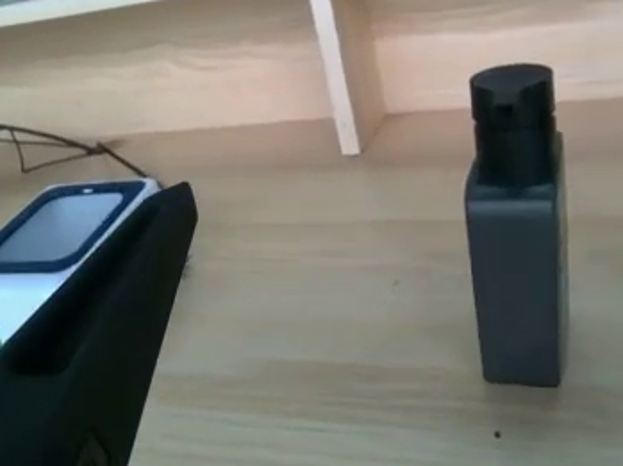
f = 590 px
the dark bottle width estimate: 35 mm
